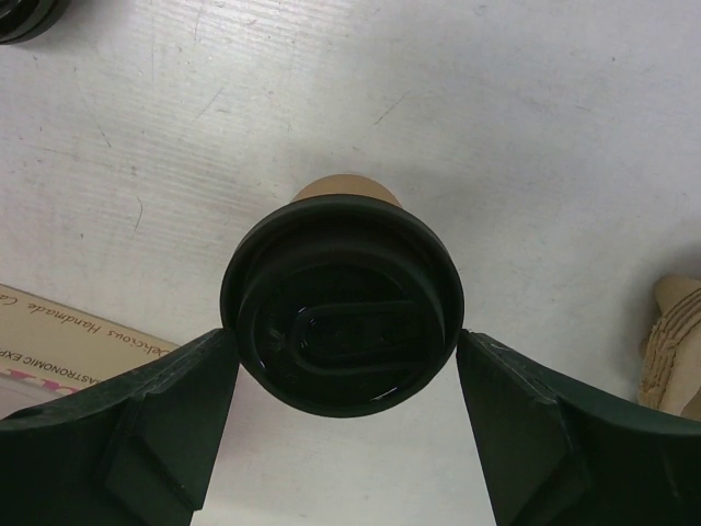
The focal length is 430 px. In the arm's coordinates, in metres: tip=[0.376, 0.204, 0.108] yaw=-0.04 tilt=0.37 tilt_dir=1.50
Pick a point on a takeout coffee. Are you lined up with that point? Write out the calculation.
Takeout coffee: at (342, 318)
Spot straight below the gripper: (339, 315)
Gap right in the picture ~ 0.001 m
Gap up in the picture ~ 0.003 m
Picture right, in the arm's axes = (cos(yaw), sin(yaw)) = (cos(-0.04), sin(-0.04)) = (0.999, -0.040)
Picture up, in the arm's axes = (-sin(yaw), cos(yaw)) = (0.040, 0.999)
Move = gap right * picture right + gap up * picture up = 0.001 * (0.999, -0.040) + 0.003 * (0.040, 0.999) = (0.001, 0.003) m
Goal = tip + move = (0.376, 0.204) + (0.001, 0.003) = (0.377, 0.207) m
Length of the move = sqrt(0.001**2 + 0.003**2) = 0.003 m
Lined up (within 0.02 m)? 0.003 < 0.02, so yes
